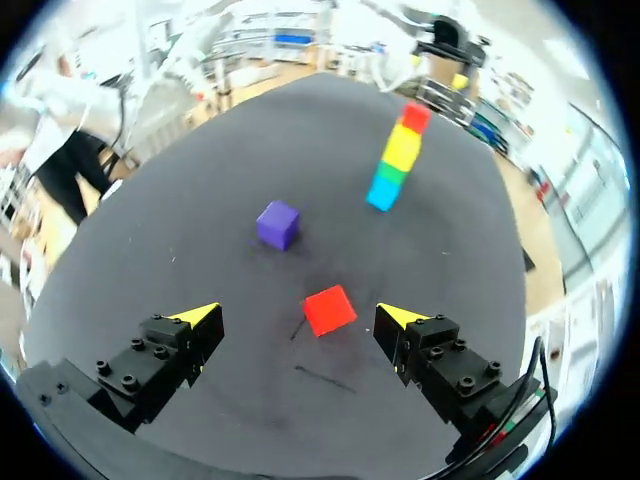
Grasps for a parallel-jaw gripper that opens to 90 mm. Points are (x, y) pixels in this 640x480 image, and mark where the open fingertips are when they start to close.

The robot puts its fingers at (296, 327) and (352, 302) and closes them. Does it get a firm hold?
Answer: Yes

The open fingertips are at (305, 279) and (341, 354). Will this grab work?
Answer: Yes

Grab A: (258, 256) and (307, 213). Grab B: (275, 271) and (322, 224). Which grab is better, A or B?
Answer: A

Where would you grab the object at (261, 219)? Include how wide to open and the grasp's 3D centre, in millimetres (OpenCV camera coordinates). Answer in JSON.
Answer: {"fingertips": [[253, 249], [308, 220]], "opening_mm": 64, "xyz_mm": [-24, 2, 207]}

